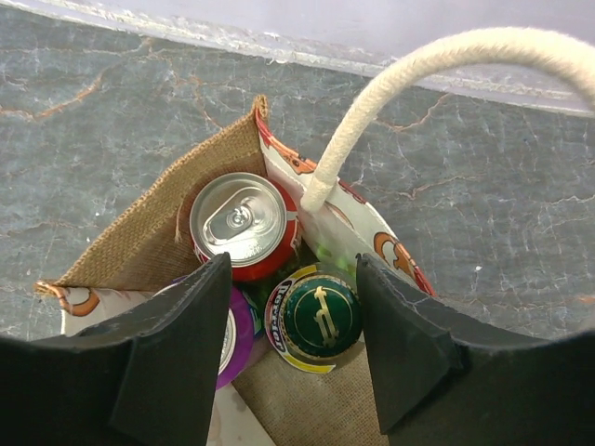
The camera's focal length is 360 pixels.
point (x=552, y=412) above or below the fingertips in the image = below
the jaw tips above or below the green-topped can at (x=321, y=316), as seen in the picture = above
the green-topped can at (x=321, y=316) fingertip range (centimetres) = 3.9
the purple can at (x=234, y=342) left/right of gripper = left
